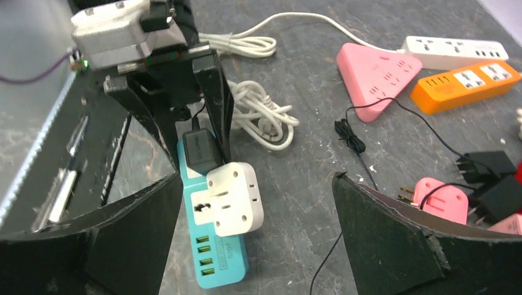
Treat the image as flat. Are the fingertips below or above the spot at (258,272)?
above
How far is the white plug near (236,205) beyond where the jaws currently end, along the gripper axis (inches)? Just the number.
1.1
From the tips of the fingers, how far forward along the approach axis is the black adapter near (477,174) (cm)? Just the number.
10.0
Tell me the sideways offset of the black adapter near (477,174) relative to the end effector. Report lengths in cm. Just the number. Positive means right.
+27.2
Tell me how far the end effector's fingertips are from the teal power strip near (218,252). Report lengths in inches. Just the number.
5.6
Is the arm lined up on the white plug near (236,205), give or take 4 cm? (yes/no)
no
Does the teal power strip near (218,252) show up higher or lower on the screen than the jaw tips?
lower
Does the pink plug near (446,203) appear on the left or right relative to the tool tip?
right
